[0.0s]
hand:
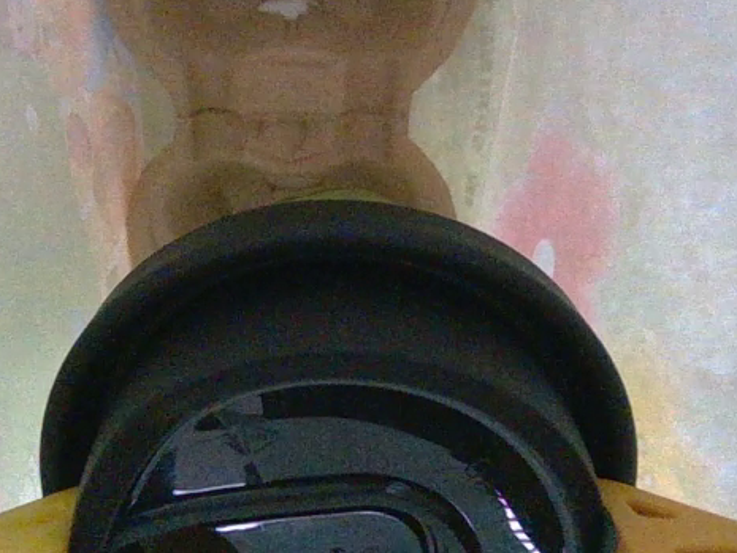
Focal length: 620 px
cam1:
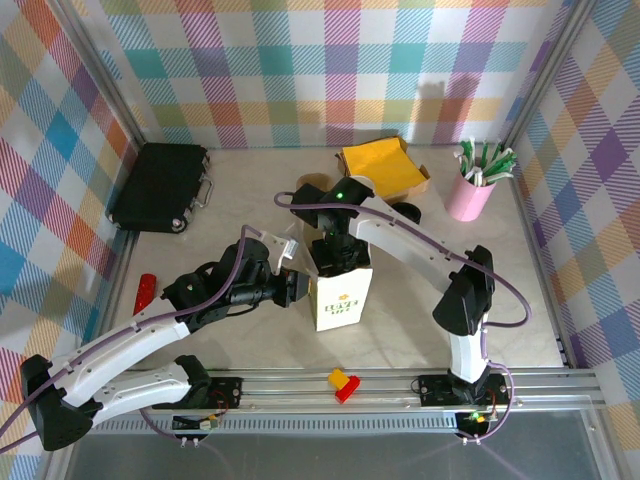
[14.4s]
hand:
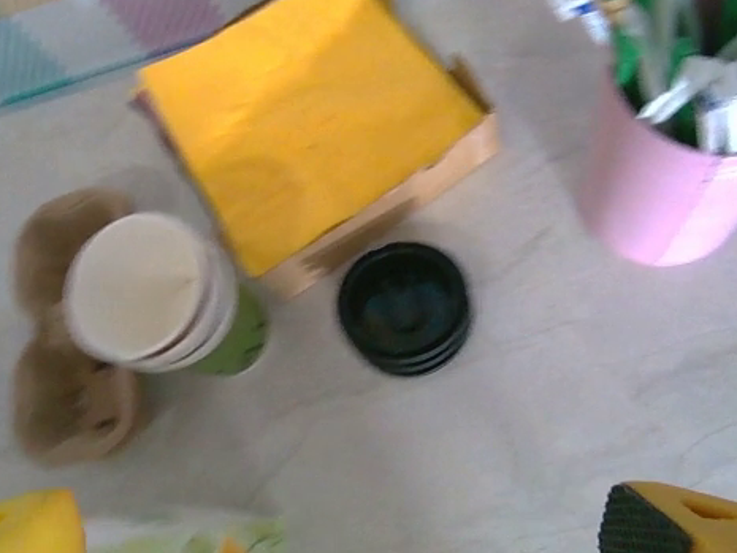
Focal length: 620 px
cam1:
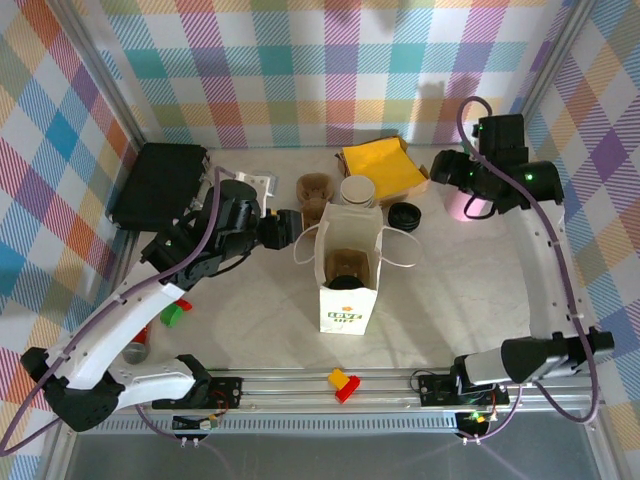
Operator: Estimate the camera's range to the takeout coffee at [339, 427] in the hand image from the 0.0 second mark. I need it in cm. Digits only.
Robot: 7.0
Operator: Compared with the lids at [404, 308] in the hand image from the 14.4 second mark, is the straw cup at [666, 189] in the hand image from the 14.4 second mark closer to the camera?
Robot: Yes.
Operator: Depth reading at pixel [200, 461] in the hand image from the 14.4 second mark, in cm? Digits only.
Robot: 45.8
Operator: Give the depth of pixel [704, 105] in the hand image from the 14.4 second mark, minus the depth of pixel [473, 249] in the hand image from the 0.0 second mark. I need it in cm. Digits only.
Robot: 18.9
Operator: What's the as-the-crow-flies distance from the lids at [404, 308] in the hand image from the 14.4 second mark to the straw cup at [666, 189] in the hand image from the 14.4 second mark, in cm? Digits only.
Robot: 17.7
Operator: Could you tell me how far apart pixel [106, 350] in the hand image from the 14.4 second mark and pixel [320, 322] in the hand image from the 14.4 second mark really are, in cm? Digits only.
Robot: 17.0
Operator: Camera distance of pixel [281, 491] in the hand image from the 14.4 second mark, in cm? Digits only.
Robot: 43.9
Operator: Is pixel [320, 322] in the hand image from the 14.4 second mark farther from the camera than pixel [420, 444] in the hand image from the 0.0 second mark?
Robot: Yes.
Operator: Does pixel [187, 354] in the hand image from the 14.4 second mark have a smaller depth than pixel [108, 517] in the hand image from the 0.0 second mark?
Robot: No.
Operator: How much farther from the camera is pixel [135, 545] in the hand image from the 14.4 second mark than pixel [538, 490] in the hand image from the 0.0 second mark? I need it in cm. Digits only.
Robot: 17.9
